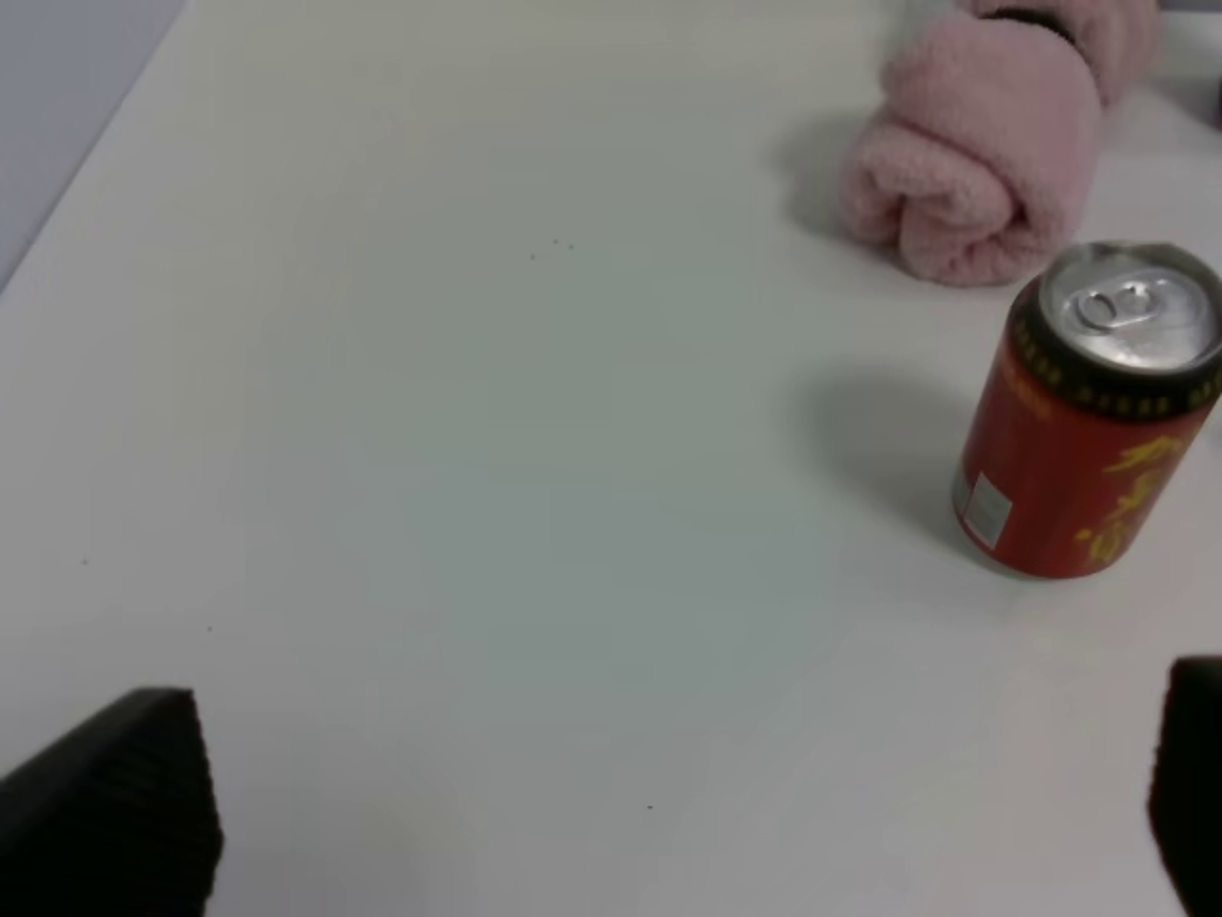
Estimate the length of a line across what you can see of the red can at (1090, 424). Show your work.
True size ≈ 12.2 cm
Edges: (1040, 577), (1151, 244)
Size in the image = √((1151 - 1040)² + (577 - 244)²) = 351 px
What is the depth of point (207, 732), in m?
0.389
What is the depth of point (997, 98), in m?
0.456
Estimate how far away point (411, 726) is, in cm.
38.9
